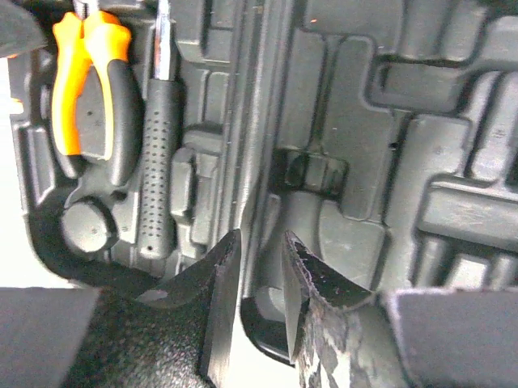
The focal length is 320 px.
Does the black tool case at [350, 124] lie to the right of the claw here? Write 1 for yes and 0 for no.
=> 1
Is 1.9 cm forward too far, in the sense that the gripper's fingertips would go past the black tool case at [350, 124]? Write 1 for yes and 0 for no.
=> 0
To get the black tool case at [350, 124] onto the handle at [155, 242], is the required image direction down or up?
=> Down
In image coordinates, is the end effector's position left of the handle? Write 1 for yes and 0 for no.
=> 0
